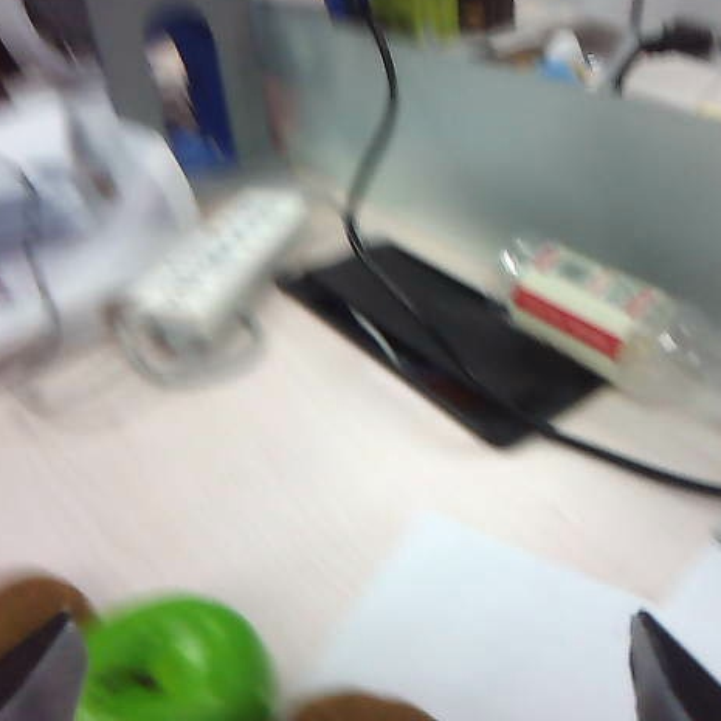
- Is the white power strip rightward of where the gripper currently is? Yes or no?
= no
- gripper has to go right for the plastic bottle seen at [647, 341]? Yes or no?
= yes
- Determine the axial distance between the fingertips and the white power strip. Measure in metres.
= 0.353
- Depth reading at the plastic bottle seen at [647, 341]? Measure in metres.
= 0.415
